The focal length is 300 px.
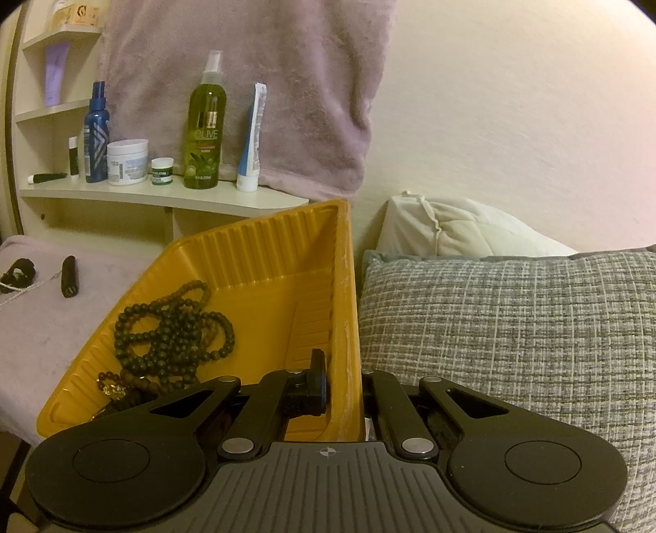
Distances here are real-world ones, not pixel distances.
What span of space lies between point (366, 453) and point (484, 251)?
309mm

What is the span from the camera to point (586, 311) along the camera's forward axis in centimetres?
18.0

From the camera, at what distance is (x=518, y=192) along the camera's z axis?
42.1 cm

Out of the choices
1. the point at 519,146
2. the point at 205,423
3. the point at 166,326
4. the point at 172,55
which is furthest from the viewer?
the point at 519,146

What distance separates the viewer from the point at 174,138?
0.350 m

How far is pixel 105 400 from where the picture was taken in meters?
0.145

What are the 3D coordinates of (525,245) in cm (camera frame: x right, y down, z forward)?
(22.3, -4.2, 30.8)

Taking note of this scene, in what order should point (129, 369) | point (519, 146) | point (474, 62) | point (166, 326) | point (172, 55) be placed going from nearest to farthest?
point (129, 369)
point (166, 326)
point (172, 55)
point (474, 62)
point (519, 146)

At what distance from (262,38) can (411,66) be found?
197mm

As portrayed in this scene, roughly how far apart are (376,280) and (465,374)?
153 millimetres

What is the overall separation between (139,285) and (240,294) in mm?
107

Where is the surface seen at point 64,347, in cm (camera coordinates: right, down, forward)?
(-25.4, 6.3, 21.5)

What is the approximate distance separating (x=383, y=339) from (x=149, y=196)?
12.08 inches

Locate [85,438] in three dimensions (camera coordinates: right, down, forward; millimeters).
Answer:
(-55, 35, 47)

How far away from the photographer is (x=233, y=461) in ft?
0.172

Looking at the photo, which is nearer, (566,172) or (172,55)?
(172,55)

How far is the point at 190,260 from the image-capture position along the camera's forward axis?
32.5 centimetres

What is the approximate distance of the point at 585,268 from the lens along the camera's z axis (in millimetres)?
204

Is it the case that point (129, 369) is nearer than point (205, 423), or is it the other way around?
point (205, 423)

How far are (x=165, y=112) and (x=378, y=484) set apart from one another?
445 mm

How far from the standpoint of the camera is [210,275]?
0.330 meters

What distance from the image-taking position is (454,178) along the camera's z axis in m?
0.418

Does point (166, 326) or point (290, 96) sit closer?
point (166, 326)
